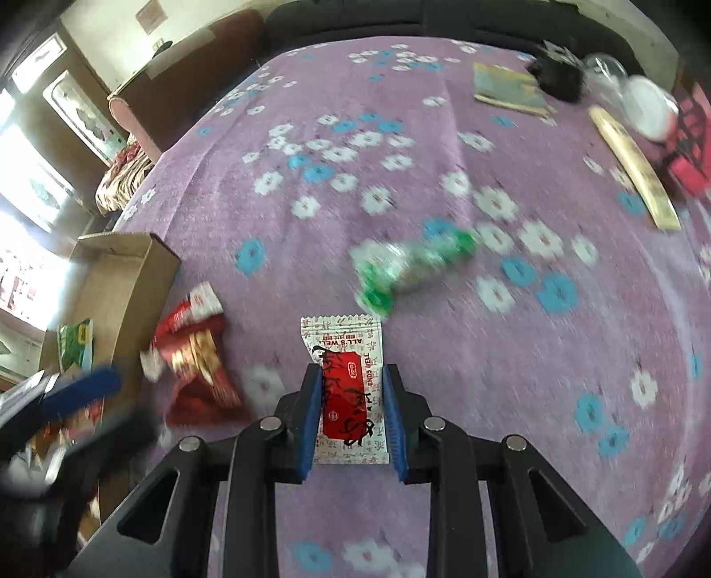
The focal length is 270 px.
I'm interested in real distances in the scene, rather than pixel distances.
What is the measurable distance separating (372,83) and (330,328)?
10.97 inches

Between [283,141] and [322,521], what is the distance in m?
0.29

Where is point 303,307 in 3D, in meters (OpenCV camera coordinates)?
(-0.027, 0.004, 0.149)

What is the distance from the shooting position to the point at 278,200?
0.605 feet

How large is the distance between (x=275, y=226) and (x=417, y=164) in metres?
0.11

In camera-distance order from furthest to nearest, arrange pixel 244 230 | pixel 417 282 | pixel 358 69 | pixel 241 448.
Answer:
pixel 358 69, pixel 244 230, pixel 417 282, pixel 241 448

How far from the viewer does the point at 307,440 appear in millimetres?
75

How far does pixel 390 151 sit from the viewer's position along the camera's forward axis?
17.8cm

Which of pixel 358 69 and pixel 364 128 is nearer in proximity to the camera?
pixel 364 128

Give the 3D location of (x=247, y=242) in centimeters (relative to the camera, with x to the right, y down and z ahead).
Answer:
(-7.2, -4.0, 17.7)

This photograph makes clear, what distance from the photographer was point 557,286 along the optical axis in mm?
119

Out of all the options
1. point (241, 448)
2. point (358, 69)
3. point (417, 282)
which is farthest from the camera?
point (358, 69)

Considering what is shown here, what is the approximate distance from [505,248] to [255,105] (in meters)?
0.34

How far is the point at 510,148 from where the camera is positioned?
0.518 feet

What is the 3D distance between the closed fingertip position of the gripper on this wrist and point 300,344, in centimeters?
3.4

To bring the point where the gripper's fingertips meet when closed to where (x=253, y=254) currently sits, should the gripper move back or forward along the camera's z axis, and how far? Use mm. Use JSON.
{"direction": "forward", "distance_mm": 43}

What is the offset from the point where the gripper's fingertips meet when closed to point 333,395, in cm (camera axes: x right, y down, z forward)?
(-1.0, 0.4, -1.5)

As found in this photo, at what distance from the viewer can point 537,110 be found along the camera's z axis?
169mm

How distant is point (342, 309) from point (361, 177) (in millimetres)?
94

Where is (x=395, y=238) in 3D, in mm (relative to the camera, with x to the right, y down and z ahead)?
(24, -35, 150)

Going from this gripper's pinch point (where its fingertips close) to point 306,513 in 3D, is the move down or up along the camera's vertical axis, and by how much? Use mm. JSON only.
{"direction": "down", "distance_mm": 71}

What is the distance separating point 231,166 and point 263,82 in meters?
0.23

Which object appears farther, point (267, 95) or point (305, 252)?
point (267, 95)

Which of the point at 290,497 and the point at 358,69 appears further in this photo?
the point at 358,69

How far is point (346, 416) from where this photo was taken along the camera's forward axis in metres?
0.11

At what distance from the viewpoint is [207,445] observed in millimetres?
69

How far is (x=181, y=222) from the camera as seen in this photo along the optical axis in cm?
20.7
